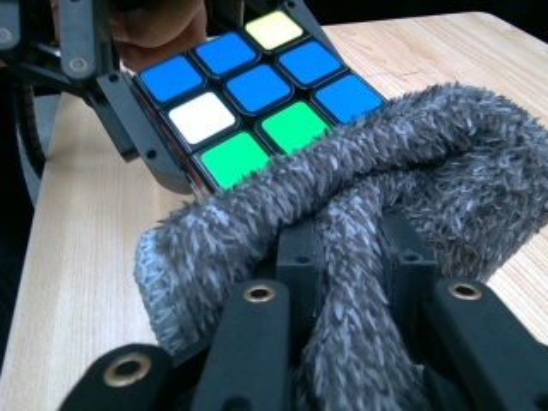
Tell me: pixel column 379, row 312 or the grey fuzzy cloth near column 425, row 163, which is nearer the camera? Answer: Going with pixel column 379, row 312.
